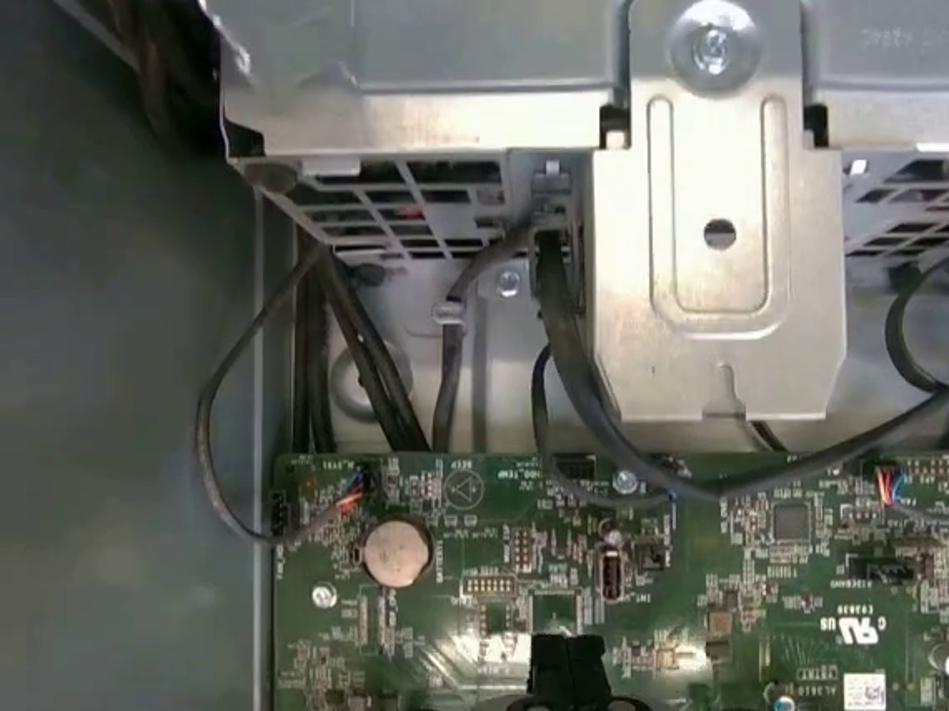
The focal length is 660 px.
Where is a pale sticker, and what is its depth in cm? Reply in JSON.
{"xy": [864, 686], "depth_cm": 20.3}
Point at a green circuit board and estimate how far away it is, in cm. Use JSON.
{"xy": [501, 551], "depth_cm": 20.6}
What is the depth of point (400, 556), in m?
0.200
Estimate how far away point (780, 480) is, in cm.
19.7
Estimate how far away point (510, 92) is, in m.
0.129
